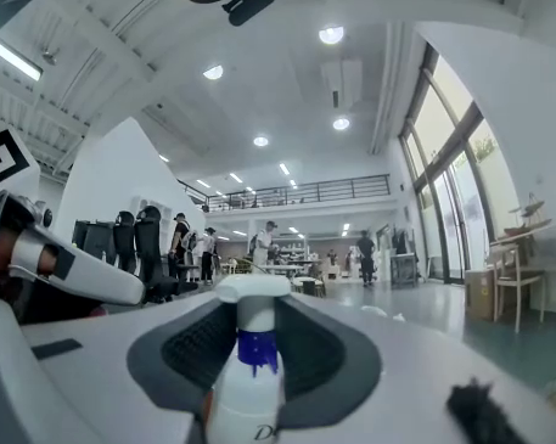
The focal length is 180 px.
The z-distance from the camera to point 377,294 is 131.7 in.
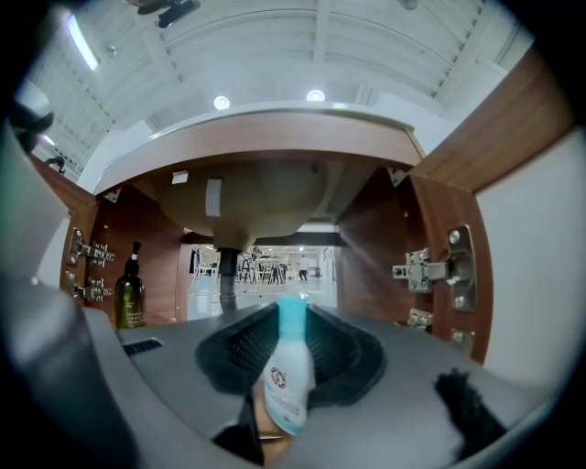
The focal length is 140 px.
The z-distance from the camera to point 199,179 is 7.0 in.
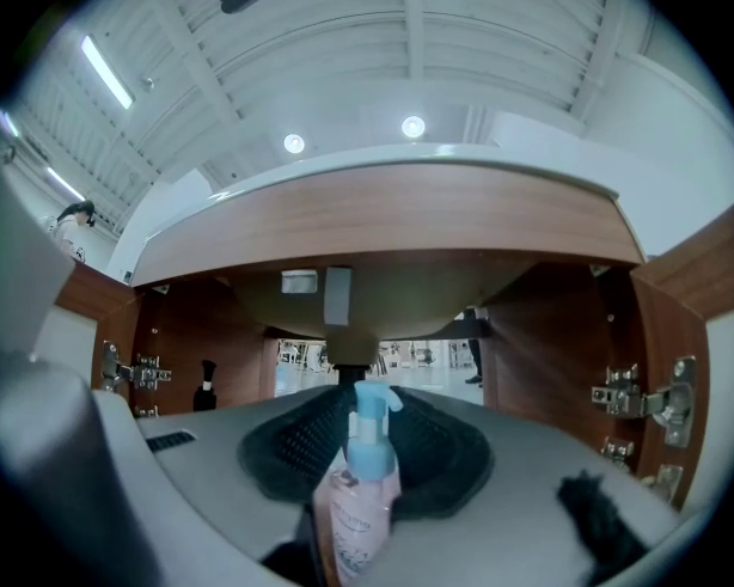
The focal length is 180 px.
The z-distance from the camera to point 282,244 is 3.6 in.
